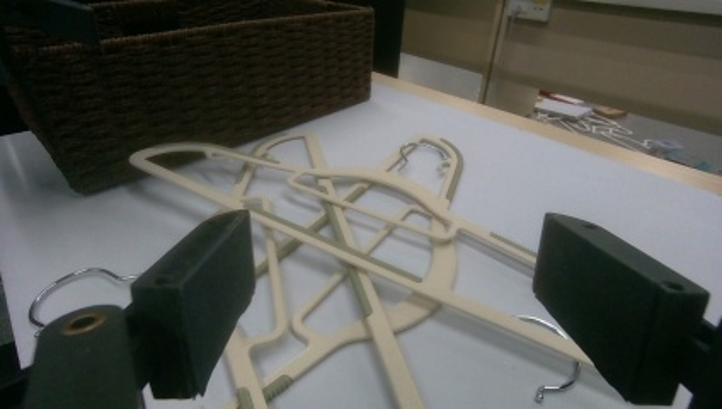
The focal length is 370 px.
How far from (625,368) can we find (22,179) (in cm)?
47.6

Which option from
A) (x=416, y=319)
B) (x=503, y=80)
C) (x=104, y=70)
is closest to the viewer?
(x=416, y=319)

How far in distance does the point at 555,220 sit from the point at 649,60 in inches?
59.82

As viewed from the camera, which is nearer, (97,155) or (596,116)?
(97,155)

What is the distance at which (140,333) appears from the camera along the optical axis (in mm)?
63

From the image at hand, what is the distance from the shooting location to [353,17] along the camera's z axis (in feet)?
1.52

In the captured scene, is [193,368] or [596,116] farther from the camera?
[596,116]

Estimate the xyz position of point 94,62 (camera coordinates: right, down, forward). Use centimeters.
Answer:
(-21.5, -11.5, 29.7)

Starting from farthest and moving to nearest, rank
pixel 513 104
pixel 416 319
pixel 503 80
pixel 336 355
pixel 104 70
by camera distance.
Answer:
pixel 513 104 → pixel 503 80 → pixel 104 70 → pixel 416 319 → pixel 336 355

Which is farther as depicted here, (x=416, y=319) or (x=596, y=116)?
(x=596, y=116)

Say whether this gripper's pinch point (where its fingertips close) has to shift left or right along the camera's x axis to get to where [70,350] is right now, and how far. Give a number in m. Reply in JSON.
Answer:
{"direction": "left", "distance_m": 0.050}

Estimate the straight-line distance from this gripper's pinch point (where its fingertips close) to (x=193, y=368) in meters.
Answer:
0.07

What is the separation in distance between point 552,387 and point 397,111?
38.5 centimetres

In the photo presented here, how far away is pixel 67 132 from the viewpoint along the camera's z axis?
0.30m

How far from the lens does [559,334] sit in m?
0.22

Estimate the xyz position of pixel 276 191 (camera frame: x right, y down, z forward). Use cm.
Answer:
(-7.7, -1.2, 34.3)

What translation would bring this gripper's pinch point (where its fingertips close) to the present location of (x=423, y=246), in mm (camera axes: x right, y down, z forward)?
(40, 26, 173)

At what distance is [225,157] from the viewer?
0.39 metres

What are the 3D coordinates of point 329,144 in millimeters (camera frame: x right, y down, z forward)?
(-35, -69, 424)

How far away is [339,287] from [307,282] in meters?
0.02

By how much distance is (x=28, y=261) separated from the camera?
0.27m

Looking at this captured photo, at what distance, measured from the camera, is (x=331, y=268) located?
0.26 metres

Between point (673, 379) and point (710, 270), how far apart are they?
0.904ft

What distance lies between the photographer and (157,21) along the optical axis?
537 millimetres

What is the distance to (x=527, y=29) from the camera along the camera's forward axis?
1.46 meters

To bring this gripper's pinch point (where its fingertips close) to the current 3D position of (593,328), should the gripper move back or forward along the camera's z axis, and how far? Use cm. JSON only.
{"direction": "back", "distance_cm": 3.4}

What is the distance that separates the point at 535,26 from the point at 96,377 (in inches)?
67.31
